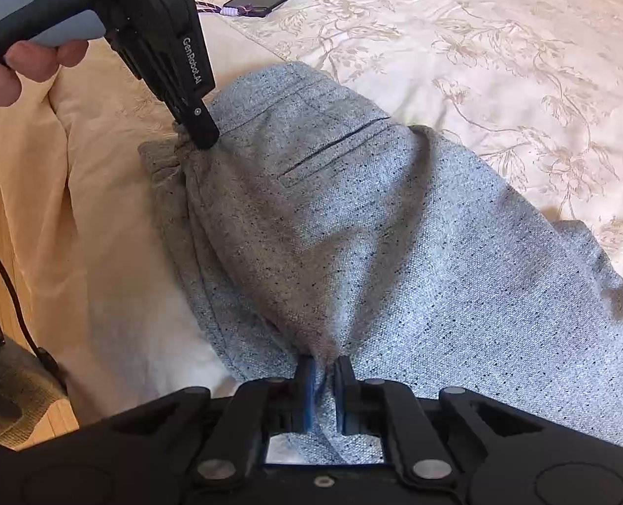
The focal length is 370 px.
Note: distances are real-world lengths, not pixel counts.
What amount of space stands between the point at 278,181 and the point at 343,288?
0.085 meters

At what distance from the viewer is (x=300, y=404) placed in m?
0.093

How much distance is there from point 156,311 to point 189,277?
0.032 metres

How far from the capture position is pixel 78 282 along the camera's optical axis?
25.6cm

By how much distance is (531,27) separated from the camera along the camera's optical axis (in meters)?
0.417

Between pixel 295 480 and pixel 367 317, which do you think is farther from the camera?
pixel 367 317

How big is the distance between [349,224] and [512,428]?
6.08 inches

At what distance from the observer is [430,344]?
0.170 meters

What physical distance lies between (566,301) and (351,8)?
443 millimetres

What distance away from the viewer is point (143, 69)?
0.648ft

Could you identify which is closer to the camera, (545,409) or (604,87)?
(545,409)

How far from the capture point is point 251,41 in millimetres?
387

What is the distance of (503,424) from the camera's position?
0.069 m

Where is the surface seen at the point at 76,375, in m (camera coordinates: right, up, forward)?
(-0.168, -0.084, 0.209)

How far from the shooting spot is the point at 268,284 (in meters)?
0.192

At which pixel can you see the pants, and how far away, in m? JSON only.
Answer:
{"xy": [414, 272], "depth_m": 0.188}

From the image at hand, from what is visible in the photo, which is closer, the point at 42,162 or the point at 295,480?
the point at 295,480

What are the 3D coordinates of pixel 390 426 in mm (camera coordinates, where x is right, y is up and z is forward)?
(17, -37, 70)
